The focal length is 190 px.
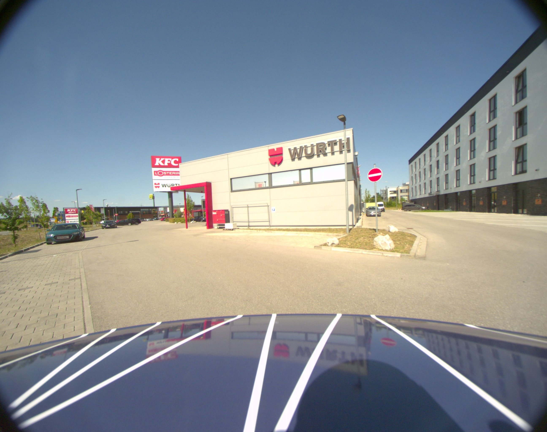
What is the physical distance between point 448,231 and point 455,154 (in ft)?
92.3

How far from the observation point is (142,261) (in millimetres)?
7184

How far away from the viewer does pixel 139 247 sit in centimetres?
1030

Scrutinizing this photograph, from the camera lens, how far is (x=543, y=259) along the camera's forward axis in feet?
15.7

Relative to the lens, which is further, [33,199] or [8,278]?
[33,199]

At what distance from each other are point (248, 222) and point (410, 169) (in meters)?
58.7

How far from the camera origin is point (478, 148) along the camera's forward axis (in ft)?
75.4

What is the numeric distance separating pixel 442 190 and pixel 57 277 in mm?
46014

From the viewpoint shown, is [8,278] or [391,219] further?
[391,219]

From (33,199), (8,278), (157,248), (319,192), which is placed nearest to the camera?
(8,278)

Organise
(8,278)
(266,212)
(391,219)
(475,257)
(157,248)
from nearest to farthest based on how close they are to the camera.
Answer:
1. (475,257)
2. (8,278)
3. (157,248)
4. (266,212)
5. (391,219)

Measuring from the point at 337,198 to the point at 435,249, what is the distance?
295 inches

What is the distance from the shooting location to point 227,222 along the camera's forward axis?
55.8 ft

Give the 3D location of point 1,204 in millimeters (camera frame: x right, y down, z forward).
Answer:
(-27117, -1366, 19091)

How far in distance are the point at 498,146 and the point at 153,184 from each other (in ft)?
225

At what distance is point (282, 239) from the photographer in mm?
9969

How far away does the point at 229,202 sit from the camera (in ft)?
56.5

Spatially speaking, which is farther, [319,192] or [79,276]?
[319,192]

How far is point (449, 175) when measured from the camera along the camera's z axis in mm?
30824

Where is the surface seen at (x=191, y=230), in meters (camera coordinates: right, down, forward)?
(-7.71, 1.19, 17.86)

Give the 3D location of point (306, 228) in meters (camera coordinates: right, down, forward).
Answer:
(2.43, 0.78, 14.47)

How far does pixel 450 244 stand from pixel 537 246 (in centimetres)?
221

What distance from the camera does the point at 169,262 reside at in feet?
22.8
